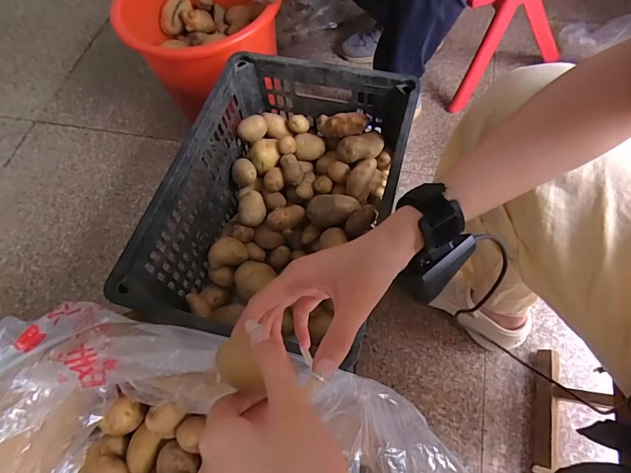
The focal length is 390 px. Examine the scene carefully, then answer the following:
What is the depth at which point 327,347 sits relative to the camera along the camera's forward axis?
0.244m

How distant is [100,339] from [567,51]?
1210 millimetres

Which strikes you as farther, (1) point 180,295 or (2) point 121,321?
(1) point 180,295

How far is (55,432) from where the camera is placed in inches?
17.03

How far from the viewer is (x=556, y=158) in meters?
0.291

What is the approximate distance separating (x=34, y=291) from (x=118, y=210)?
24.0 cm

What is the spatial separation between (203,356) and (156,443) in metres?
0.138

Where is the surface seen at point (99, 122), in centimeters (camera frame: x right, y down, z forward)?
(-57.0, -30.1, 101.8)

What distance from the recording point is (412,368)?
2.328ft

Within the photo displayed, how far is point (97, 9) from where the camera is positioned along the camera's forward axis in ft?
4.052

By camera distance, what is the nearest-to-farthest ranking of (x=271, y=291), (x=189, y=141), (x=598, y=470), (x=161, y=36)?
(x=271, y=291)
(x=598, y=470)
(x=189, y=141)
(x=161, y=36)

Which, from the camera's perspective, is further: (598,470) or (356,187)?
(356,187)

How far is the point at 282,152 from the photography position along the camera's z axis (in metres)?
0.744

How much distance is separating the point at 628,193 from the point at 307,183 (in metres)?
0.498

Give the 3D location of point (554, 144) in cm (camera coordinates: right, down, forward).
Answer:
(17.6, -6.8, 28.3)

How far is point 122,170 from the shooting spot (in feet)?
3.125

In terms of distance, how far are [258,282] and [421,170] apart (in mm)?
471

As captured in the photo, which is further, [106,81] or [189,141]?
[106,81]

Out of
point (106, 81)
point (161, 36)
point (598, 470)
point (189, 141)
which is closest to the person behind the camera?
point (598, 470)

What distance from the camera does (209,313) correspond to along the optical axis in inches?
27.23

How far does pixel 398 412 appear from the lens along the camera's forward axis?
1.214ft

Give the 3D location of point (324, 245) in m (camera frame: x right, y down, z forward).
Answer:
(0.017, 0.017, 0.709)

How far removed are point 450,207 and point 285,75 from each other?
522 mm
